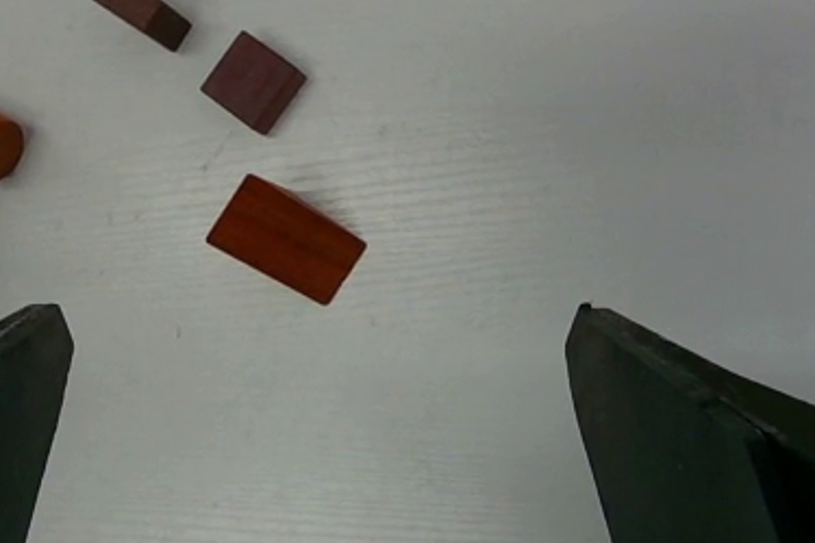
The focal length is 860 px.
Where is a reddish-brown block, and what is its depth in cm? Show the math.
Position in the image: (268, 229)
Edges: (269, 274), (306, 205)
Size in pixels = sqrt((306 - 269)^2 + (274 - 205)^2) = 78 px
True size: about 2.9 cm
Depth = focal length * true size / size in pixels = 860 * 2.9 / 78 = 32.0 cm
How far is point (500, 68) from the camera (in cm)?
32.4
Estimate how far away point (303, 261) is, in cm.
32.0
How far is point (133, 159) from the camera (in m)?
0.36
